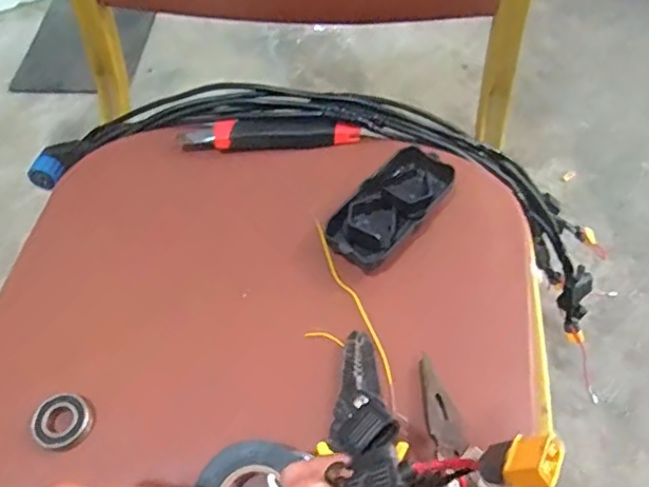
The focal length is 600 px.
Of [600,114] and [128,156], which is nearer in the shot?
[128,156]

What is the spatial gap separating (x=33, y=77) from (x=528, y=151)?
3.190 ft

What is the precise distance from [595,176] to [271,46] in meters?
0.666

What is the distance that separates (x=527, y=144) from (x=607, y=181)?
0.144 m

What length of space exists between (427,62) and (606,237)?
0.460 metres

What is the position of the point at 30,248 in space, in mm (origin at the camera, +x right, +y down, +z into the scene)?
(-226, 4, 457)

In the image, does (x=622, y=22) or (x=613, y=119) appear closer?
(x=613, y=119)

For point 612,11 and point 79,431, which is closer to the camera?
point 79,431

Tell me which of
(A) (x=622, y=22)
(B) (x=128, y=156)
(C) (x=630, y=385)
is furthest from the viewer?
(A) (x=622, y=22)

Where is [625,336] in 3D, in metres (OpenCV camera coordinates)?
(0.436, 0.135, 0.874)

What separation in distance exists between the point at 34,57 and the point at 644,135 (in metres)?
1.177

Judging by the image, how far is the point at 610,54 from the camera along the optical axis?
1.160 meters

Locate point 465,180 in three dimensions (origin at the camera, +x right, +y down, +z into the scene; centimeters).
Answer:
(10.9, -4.8, 46.4)

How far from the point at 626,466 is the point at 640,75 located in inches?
28.35

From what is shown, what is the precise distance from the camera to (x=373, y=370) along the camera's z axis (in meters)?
0.392

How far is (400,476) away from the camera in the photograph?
0.222m

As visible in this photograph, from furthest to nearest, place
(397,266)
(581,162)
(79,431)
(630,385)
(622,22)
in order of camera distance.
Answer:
(622,22), (581,162), (630,385), (397,266), (79,431)

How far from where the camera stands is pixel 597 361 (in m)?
0.850

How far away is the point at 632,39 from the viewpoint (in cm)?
118.1

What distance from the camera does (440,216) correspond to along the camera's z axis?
454 millimetres

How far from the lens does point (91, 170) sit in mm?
501

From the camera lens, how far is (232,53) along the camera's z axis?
1287 mm

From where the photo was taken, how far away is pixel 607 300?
2.936 feet
